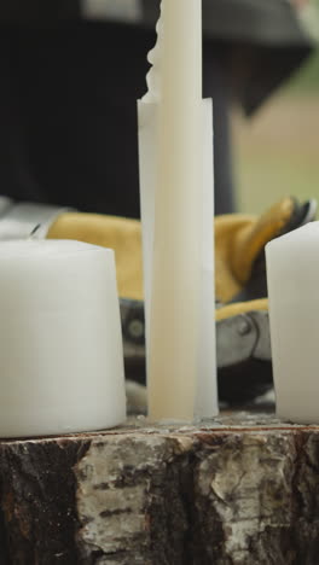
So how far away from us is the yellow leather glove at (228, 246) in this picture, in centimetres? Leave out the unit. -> 117.4
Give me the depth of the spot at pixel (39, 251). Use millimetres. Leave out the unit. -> 879
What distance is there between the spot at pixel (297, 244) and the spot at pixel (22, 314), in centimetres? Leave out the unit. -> 15.3
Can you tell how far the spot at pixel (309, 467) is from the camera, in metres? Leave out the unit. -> 0.840
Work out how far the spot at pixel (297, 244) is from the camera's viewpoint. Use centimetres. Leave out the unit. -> 86.9
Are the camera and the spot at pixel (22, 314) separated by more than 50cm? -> yes
